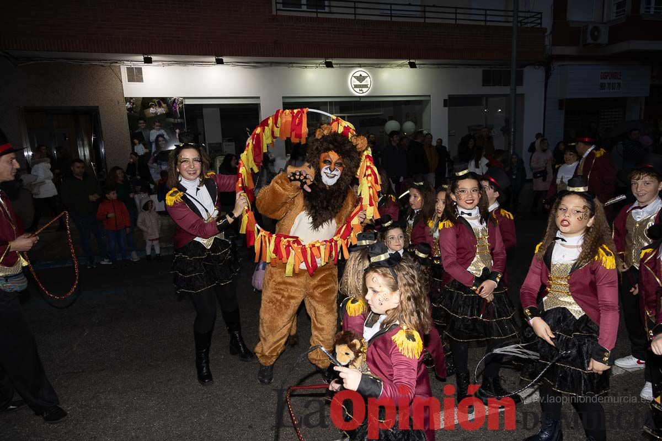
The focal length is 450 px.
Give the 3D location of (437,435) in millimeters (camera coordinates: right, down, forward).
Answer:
(779, 1580, 3330)

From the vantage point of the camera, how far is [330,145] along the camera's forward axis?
12.4 feet

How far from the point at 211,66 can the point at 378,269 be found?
1151 cm

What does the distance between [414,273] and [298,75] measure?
11.9 meters

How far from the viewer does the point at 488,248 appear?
3.71 m

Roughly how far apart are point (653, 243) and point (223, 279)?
135 inches

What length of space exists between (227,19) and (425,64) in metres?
6.65

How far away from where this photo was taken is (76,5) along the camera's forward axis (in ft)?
34.0

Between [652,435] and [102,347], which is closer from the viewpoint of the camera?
[652,435]

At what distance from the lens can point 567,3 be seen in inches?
655

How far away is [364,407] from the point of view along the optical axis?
8.50 feet

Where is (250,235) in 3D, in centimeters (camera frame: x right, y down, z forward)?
(-68, 12, 382)

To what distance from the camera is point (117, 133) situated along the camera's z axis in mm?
11805

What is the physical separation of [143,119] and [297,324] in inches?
350

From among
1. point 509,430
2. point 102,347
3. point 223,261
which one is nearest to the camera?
point 509,430

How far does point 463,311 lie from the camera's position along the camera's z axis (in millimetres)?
3561

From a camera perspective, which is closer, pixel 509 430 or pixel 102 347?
pixel 509 430

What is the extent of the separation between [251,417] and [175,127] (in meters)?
10.4

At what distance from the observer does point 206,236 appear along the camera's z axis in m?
3.82

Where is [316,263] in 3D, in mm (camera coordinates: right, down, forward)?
(-120, 350, 3723)

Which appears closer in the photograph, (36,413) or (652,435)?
(652,435)

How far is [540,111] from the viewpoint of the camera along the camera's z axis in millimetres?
16766

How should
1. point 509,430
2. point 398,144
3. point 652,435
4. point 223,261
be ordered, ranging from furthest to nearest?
point 398,144, point 223,261, point 509,430, point 652,435
